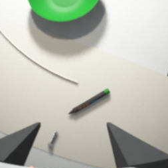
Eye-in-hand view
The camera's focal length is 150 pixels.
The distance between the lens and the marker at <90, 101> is 38.0 cm.
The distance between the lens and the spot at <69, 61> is 38.0 cm.
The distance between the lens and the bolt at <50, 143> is 40.1 cm.
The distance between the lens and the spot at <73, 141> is 41.1 cm.
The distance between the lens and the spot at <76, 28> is 37.0 cm.
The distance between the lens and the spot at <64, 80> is 38.6 cm.
